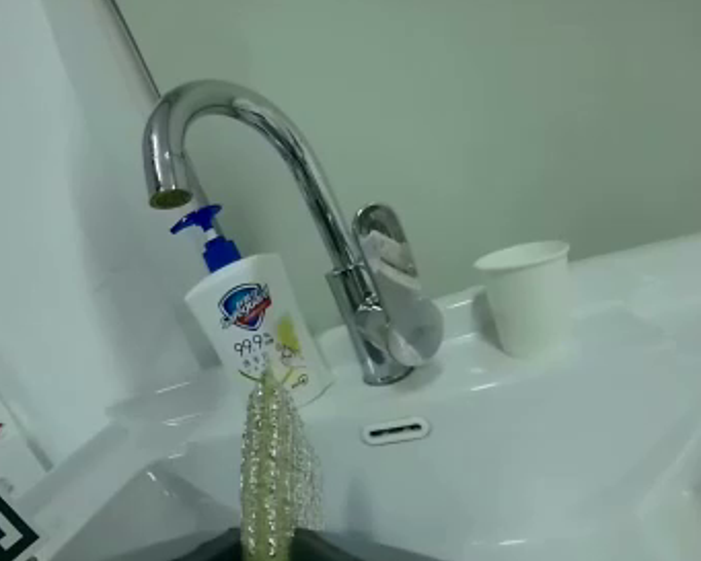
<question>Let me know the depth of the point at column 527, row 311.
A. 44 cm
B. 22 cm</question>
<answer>B.</answer>
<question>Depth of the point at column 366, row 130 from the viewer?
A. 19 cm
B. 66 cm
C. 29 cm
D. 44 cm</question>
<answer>D.</answer>
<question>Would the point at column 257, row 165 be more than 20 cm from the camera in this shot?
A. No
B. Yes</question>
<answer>B.</answer>
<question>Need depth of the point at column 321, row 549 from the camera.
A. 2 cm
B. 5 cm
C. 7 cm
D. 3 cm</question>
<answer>C.</answer>
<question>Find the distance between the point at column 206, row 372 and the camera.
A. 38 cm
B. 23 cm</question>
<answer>A.</answer>
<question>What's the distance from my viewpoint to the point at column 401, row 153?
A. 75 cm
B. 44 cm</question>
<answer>B.</answer>
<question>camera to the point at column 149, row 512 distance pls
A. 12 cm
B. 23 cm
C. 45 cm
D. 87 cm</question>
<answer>B.</answer>
